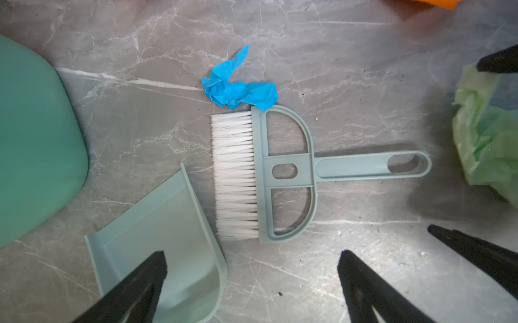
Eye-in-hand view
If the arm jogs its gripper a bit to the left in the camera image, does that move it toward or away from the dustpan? toward
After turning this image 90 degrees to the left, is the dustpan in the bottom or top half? bottom
